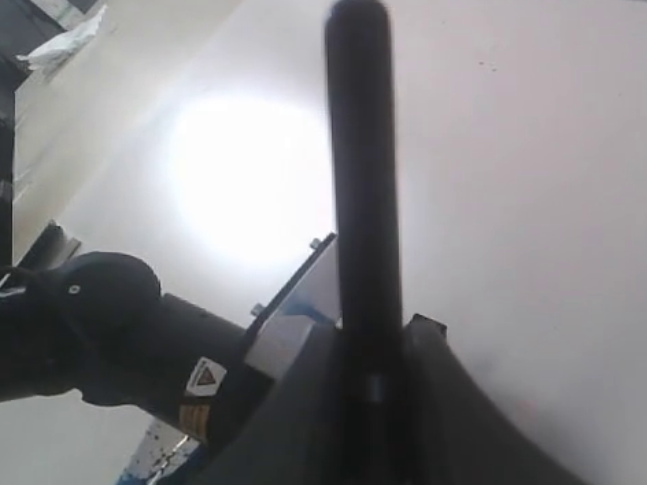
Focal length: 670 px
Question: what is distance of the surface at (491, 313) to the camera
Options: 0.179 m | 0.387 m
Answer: 0.387 m

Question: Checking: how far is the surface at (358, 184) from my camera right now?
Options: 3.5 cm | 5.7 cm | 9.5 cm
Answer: 9.5 cm

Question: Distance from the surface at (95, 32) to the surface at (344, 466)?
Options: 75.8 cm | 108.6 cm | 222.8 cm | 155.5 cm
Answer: 222.8 cm

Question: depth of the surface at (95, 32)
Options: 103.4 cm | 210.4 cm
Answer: 210.4 cm

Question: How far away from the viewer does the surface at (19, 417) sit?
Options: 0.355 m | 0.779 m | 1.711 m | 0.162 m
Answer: 0.779 m

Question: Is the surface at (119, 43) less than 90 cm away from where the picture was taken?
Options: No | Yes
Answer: No

